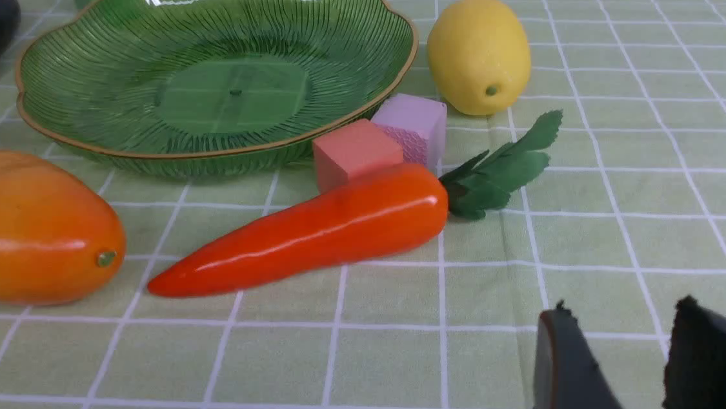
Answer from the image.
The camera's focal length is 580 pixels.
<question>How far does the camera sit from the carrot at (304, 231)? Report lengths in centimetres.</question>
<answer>about 27.1 cm</answer>
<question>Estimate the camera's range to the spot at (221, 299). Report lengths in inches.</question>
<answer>about 11.0 in</answer>
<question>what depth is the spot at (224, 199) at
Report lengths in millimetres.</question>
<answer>about 331 mm</answer>
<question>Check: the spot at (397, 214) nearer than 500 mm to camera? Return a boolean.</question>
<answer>true</answer>
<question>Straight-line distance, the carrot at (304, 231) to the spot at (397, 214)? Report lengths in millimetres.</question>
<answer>about 44 mm</answer>
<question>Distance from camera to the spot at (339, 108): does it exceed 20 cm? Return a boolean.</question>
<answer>true</answer>
